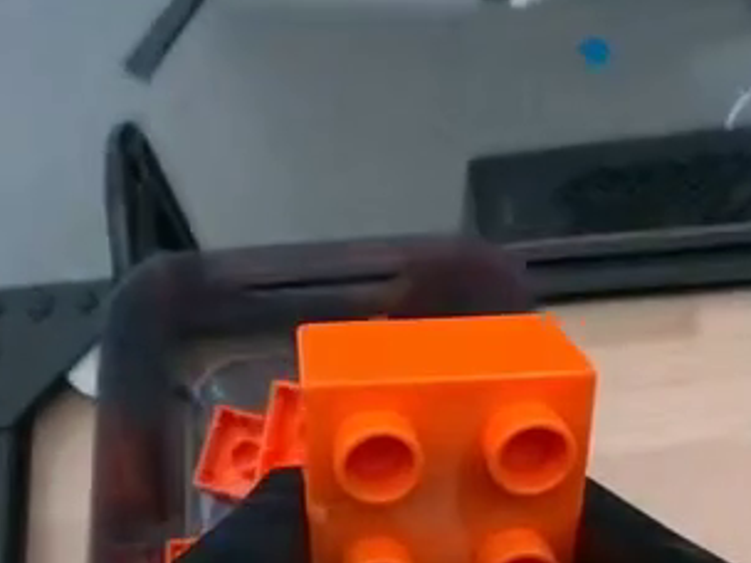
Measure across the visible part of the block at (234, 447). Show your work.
True size ≈ 3.3 cm
Endpoints: (220, 494), (245, 412)
Size in pixels = √((245 - 220)² + (494 - 412)²) = 86 px
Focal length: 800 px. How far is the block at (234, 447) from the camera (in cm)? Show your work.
Depth = focal length × true size / size in pixels = 800 × 3.3 / 86 = 30.7 cm
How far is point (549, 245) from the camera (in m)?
0.323
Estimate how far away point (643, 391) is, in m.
0.318
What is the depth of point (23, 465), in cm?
32.1
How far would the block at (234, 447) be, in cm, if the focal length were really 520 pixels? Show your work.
Depth = focal length × true size / size in pixels = 520 × 3.3 / 86 = 20.0 cm
